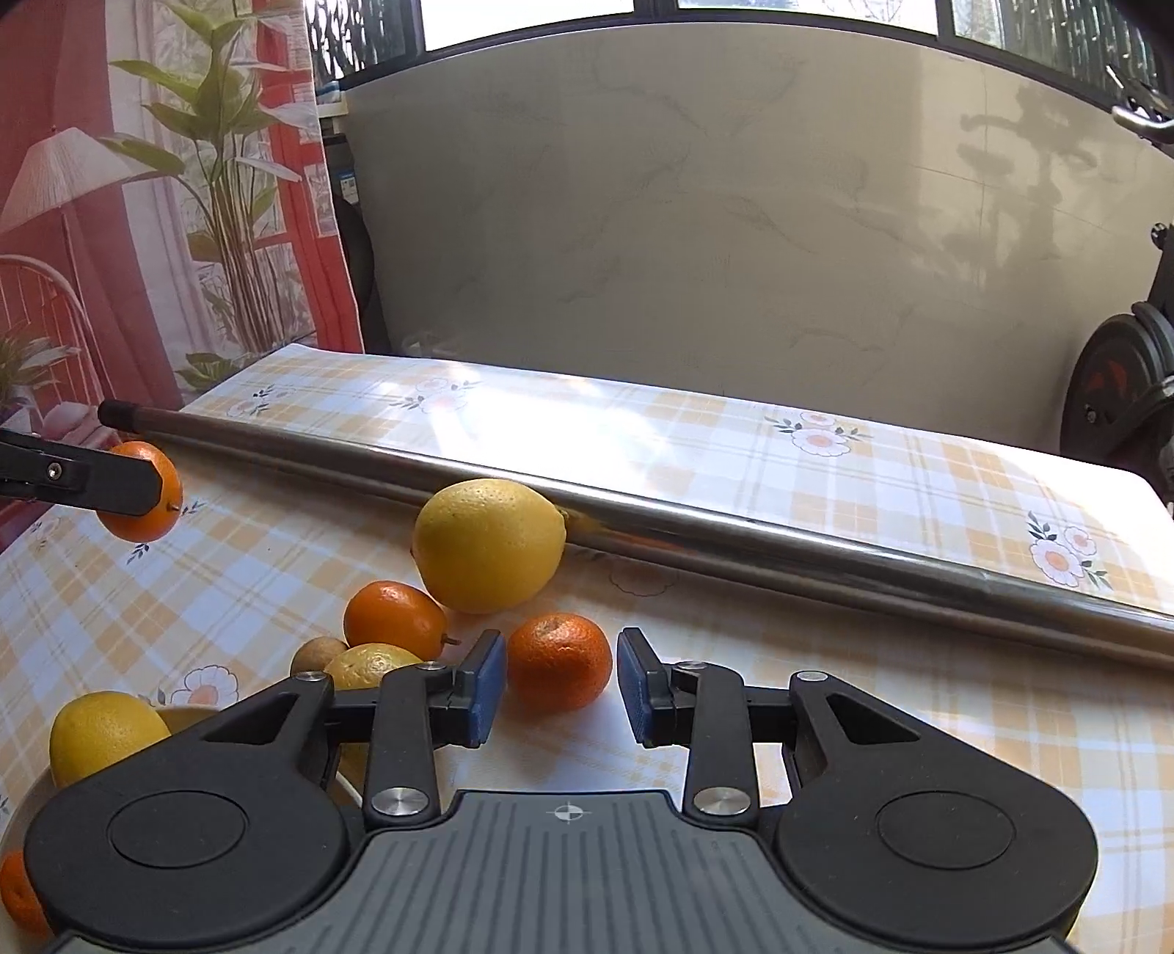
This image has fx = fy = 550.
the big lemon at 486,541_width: 0.06 m
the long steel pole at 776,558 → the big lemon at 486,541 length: 0.12 m
